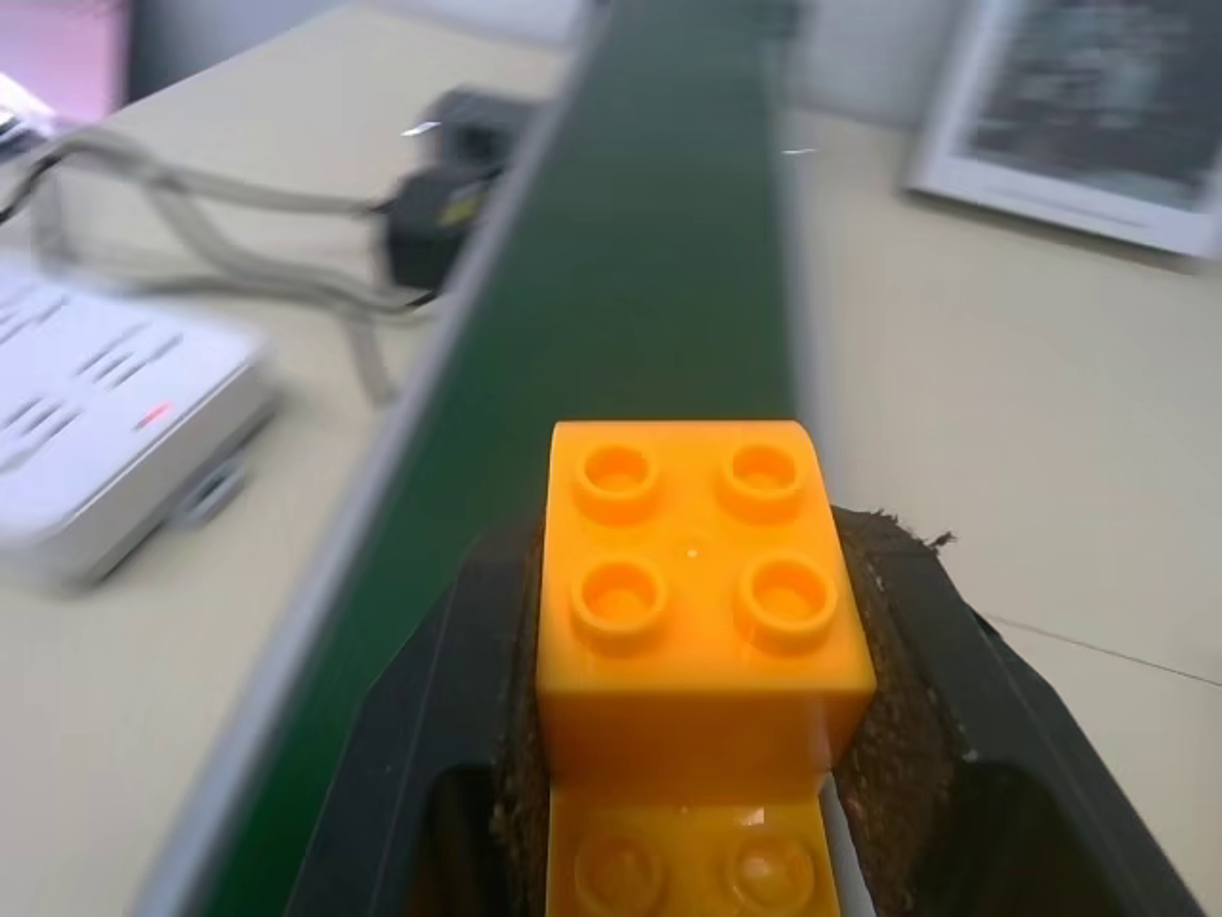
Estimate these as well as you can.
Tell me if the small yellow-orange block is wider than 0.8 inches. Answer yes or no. Yes
